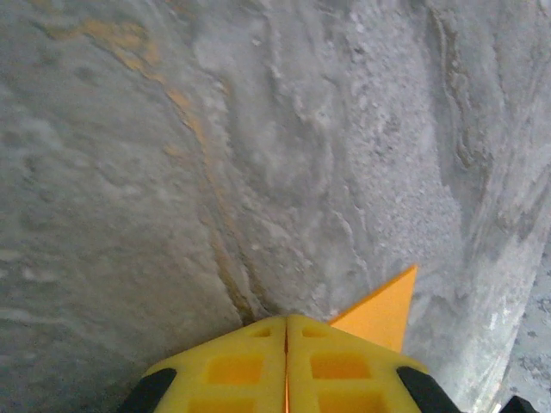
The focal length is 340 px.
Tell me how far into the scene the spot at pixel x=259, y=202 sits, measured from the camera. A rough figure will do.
approx. 78 millimeters
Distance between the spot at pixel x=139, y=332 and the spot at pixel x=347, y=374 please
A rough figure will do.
approx. 44 millimeters
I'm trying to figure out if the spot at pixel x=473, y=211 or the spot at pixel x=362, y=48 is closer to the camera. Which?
the spot at pixel x=362, y=48
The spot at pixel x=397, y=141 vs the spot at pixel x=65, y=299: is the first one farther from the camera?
yes
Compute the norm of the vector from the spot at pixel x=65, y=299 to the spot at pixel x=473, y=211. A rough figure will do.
approx. 209 millimeters
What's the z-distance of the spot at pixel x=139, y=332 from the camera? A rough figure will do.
approx. 65 millimeters
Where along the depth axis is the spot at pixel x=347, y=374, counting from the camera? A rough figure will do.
approx. 72 millimeters
